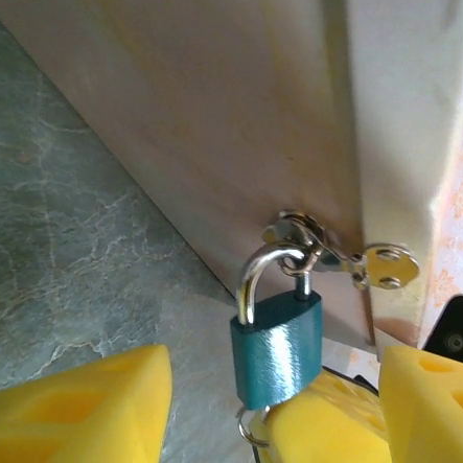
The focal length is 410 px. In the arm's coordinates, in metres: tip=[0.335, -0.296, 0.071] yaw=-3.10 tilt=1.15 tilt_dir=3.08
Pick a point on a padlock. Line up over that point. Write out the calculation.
Padlock: at (276, 332)
Where the gripper would land: (246, 355)
Gap right in the image ~ 0.007 m
Gap up in the image ~ 0.002 m
Image right, in the arm's axes = (cos(yaw), sin(yaw)) = (cos(-3.10), sin(-3.10)) = (-0.999, -0.042)
Image up, in the arm's axes = (-sin(yaw), cos(yaw)) = (0.042, -0.999)
Move = gap right * image right + gap up * image up = 0.007 * (-0.999, -0.042) + 0.002 * (0.042, -0.999) = (-0.007, -0.002) m
Goal = tip + move = (0.335, -0.296) + (-0.007, -0.002) = (0.328, -0.298) m
Length of the move = sqrt((-0.007)**2 + (-0.002)**2) = 0.007 m
Lined up before the move (within 0.02 m)? 0.007 < 0.02, so yes
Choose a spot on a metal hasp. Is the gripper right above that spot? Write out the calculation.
Metal hasp: at (387, 267)
Where the gripper would land: (246, 355)
Gap right in the image ~ 0.022 m
Gap up in the image ~ 0.018 m
Image right, in the arm's axes = (cos(yaw), sin(yaw)) = (cos(-3.10), sin(-3.10)) = (-0.999, -0.042)
Image up, in the arm's axes = (-sin(yaw), cos(yaw)) = (0.042, -0.999)
Move = gap right * image right + gap up * image up = 0.022 * (-0.999, -0.042) + 0.018 * (0.042, -0.999) = (-0.021, -0.019) m
Goal = tip + move = (0.335, -0.296) + (-0.021, -0.019) = (0.314, -0.315) m
Length of the move = sqrt((-0.021)**2 + (-0.019)**2) = 0.028 m
Lined up (within 0.02 m)? 0.028 >= 0.02, so no
